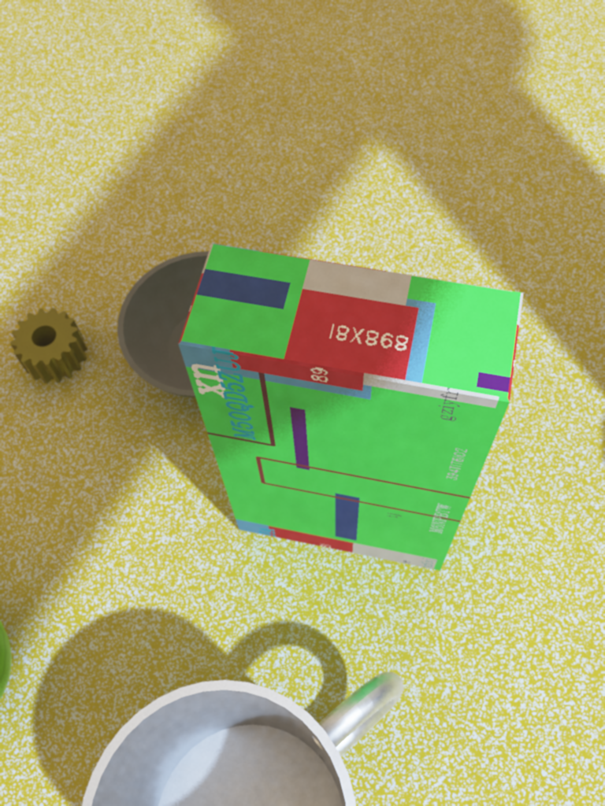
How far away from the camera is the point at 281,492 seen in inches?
13.81

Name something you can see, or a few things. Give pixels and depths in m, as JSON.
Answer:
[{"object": "box", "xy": [348, 397], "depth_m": 0.260}, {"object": "gear", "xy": [39, 341], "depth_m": 0.455}]

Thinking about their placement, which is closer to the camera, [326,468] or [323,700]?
[326,468]

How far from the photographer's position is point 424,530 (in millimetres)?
355

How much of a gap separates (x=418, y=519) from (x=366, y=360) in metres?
0.117

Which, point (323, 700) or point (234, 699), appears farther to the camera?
point (323, 700)

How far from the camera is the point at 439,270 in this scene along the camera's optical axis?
0.479 metres

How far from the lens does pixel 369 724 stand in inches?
13.37

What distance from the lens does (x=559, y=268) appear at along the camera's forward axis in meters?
0.477

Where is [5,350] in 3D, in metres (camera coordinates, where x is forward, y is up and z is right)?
(0.465, 0.029, -0.164)

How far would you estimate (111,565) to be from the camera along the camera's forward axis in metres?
0.408

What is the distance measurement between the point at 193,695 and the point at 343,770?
0.054 m

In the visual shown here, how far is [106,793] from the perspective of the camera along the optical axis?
0.274 metres

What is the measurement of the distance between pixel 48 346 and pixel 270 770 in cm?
23.7

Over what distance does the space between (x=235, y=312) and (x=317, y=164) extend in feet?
0.945

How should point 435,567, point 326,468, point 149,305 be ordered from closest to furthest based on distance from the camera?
point 326,468
point 435,567
point 149,305

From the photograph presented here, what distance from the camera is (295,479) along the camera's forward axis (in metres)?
0.334

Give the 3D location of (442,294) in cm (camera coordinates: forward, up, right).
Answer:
(25.7, 3.3, 4.3)
